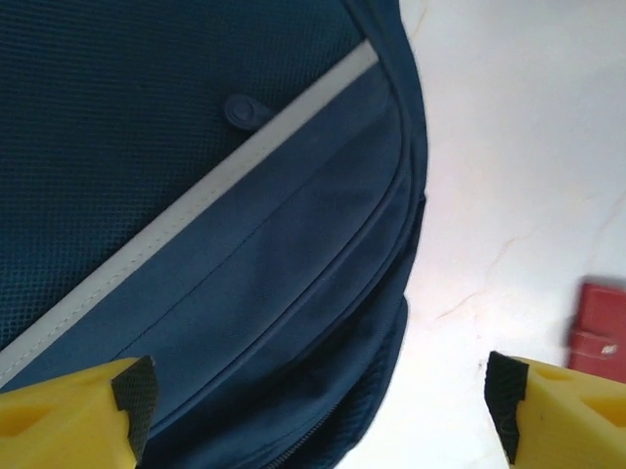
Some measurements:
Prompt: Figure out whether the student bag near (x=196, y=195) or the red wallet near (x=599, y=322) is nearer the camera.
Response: student bag

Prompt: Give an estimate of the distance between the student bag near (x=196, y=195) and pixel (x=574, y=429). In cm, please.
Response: 12.8

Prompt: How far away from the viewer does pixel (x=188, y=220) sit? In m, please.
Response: 0.144

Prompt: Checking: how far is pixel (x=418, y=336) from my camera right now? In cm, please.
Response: 27.8

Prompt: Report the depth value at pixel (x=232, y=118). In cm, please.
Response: 14.7

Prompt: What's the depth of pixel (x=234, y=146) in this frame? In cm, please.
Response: 15.0

